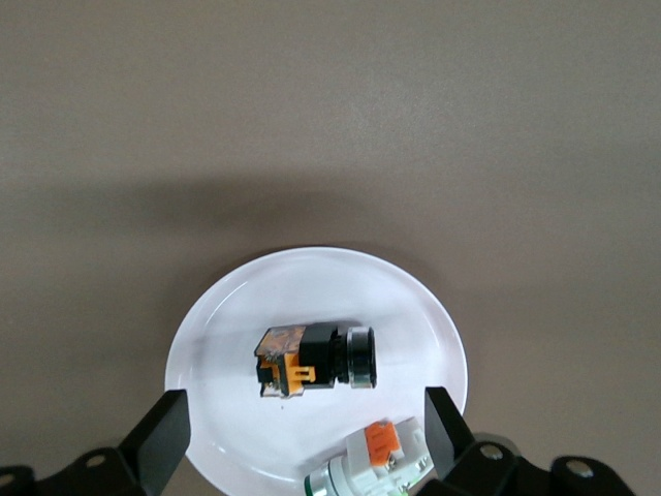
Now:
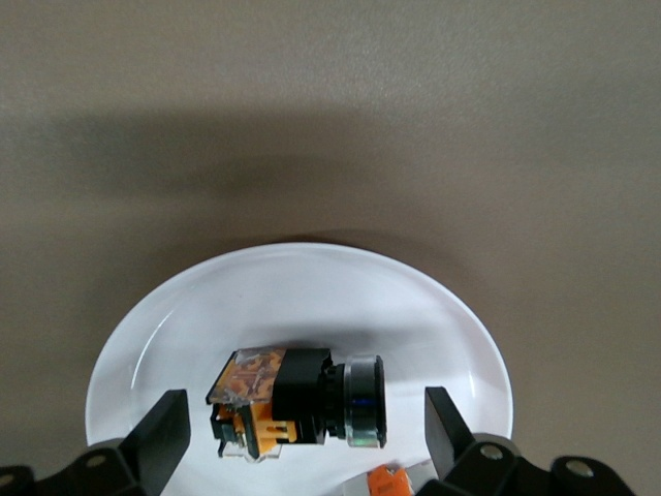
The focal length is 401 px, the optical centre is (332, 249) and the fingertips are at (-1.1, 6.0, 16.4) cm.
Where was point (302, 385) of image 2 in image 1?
[319, 343]
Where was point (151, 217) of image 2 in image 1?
[204, 238]
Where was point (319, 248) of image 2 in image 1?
[329, 251]
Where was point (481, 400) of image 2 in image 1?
[445, 366]
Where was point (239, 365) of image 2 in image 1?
[273, 335]
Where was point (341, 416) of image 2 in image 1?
[345, 365]
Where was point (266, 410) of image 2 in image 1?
[295, 359]
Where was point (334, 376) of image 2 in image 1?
[340, 339]
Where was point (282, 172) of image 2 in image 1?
[303, 203]
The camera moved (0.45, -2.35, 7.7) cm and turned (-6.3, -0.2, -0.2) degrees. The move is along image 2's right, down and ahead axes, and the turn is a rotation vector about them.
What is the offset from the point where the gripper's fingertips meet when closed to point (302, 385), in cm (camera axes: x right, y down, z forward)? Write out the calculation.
Match in image 1: (319, 343)
Lens distortion: small
With the camera's turn undone = (319, 343) rotated by (6.3, 0.2, 0.2) degrees = (320, 297)
Shift in y = 297 - 385 = -88 px
Pixels from centre = 297 - 249 = 48 px
Depth = (focal length × move down - pixels from centre × move ahead) / shift = (401 × (-2.35) - 48 × 7.7) / (-88) = (-942.35 - 369.6) / (-88) = -1311.95 / (-88) = 14.9 cm
Right of the camera = (x - centre x) × depth / focal length = (302 - 332) × 14.9 / 401 = -1.1 cm
Down from the camera = (y - centre y) × depth / focal length = (385 - 249) × 14.9 / 401 = 5.1 cm
Offset = (right, down, depth) - fingertips = (-1.1, 5.1, 14.9) - (-1.1, 6.0, 16.4) = (0.0, -0.9, -1.5) cm
Between the fingers? maybe
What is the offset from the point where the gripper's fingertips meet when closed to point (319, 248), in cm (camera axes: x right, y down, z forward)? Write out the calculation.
Match in image 1: (329, 251)
Lens distortion: small
With the camera's turn undone = (329, 251) rotated by (6.3, 0.2, 0.2) degrees = (330, 207)
Shift in y = 207 - 248 = -41 px
Pixels from centre = 207 - 249 = -42 px
Depth = (focal length × move down - pixels from centre × move ahead) / shift = (401 × (-2.35) - (-42) × 7.7) / (-41) = (-942.35 - (-323.4)) / (-41) = -618.95 / (-41) = 15.1 cm
Right of the camera = (x - centre x) × depth / focal length = (319 - 332) × 15.1 / 401 = -0.5 cm
Down from the camera = (y - centre y) × depth / focal length = (248 - 249) × 15.1 / 401 = 0.0 cm
Offset = (right, down, depth) - fingertips = (-0.5, 0.0, 15.1) - (-1.1, 6.0, 16.4) = (0.6, -6.0, -1.3) cm
Between the fingers? no
